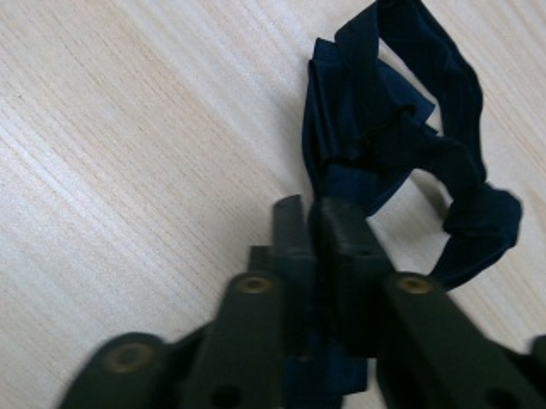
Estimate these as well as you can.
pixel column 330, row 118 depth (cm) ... 9.8
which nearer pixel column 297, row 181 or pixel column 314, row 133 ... pixel column 314, row 133
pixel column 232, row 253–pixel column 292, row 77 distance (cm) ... 6.2
